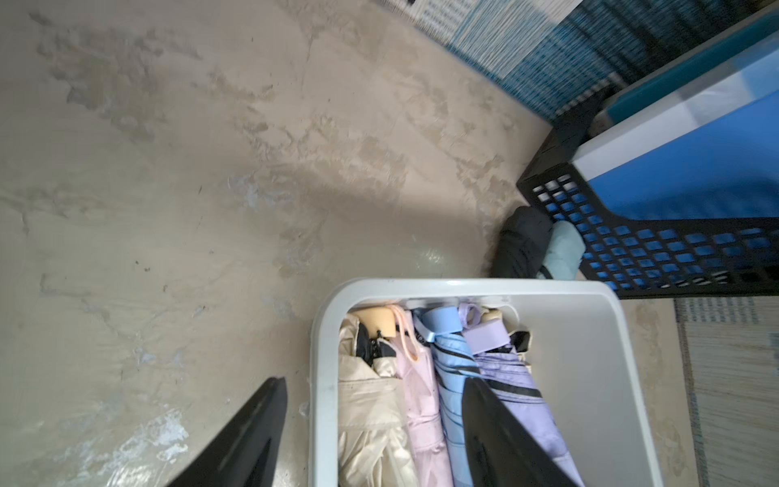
**Tell me the distance between the camera and the black umbrella at (523, 244). (in inches) A rough figure will do.**
The estimated depth of the black umbrella at (523, 244) from the camera is 15 inches.

**Find the left/right offset of the black umbrella at (523, 244) relative to the tips of the gripper. (in inches) A rough figure will do.**
The side offset from the fingertips to the black umbrella at (523, 244) works out to 8 inches to the right.

